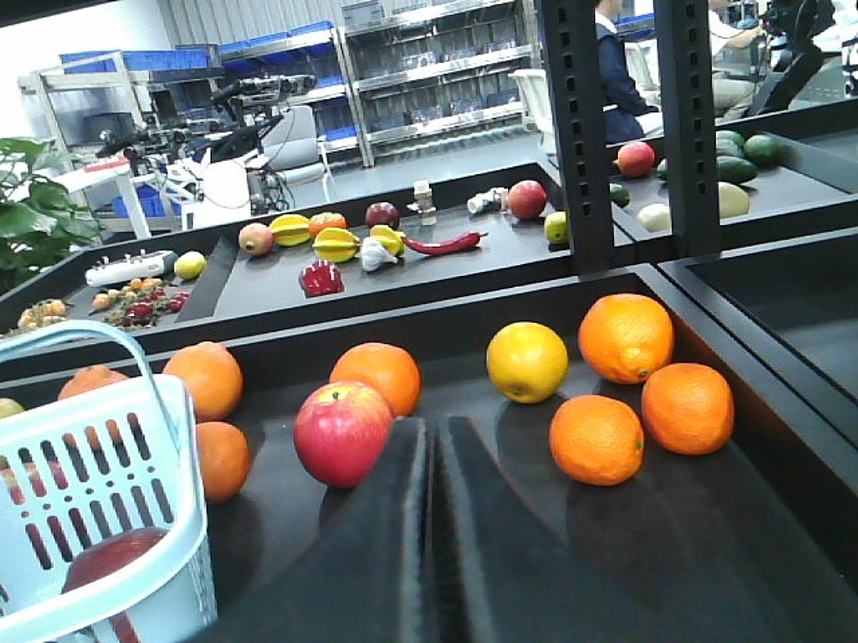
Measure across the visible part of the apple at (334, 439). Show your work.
Real size ≈ 9.4 cm
Edge pixels: (316, 477), (363, 384)
Apparent size = √((363 - 316)² + (477 - 384)²) = 104 px
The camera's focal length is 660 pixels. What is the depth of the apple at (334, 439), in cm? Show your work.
Distance = focal length × real size / apparent size = 660 × 9.4 / 104 = 59.7 cm
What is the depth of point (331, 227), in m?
1.508
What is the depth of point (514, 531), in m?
0.080
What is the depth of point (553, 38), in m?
0.748
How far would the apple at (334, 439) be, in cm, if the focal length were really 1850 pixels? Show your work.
Distance = focal length × real size / apparent size = 1850 × 9.4 / 104 = 167.2 cm
